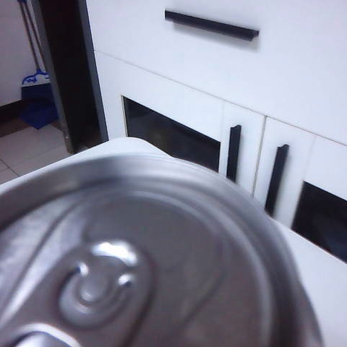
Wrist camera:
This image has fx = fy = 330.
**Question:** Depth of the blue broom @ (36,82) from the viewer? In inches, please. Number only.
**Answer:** 91.0

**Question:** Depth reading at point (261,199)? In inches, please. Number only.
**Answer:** 19.8

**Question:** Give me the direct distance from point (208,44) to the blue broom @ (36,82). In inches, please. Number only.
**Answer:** 84.9

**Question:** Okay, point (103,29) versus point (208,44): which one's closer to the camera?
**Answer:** point (208,44)

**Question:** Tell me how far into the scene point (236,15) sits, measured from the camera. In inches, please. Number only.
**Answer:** 15.6

